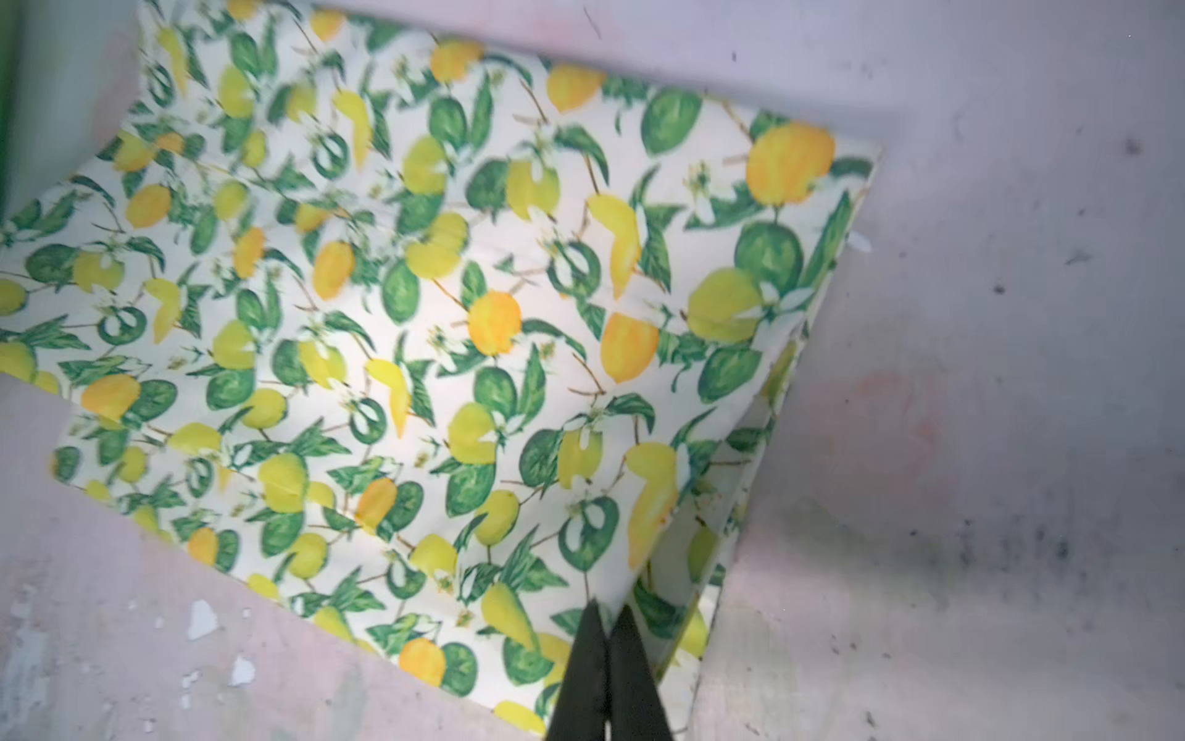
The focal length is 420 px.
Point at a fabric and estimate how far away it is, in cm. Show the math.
Location: (417, 289)
Edges: (297, 612), (487, 47)
Apparent span = √((487 - 297)² + (612 - 47)²) = 596 px
Physical span ≈ 23.0 cm
Depth = focal length × physical span / apparent span = 420 × 23.0 / 596 = 16.2 cm
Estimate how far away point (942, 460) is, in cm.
12.6
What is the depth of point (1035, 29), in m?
0.13
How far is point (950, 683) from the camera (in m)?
0.12
